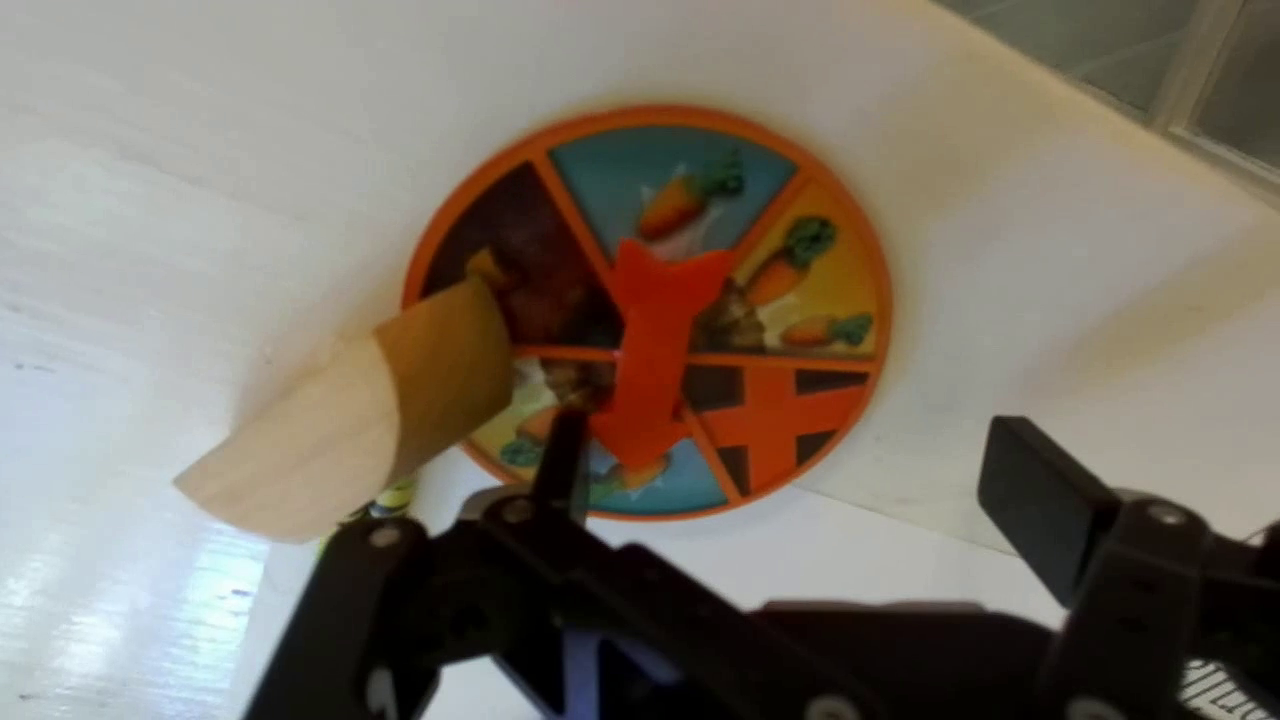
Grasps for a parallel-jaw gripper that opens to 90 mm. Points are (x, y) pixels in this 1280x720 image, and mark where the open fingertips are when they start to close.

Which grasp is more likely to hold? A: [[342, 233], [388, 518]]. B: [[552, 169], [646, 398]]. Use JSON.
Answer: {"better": "A", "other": "misses"}

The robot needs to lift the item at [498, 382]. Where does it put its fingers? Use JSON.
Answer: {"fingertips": [[271, 288], [427, 478]]}

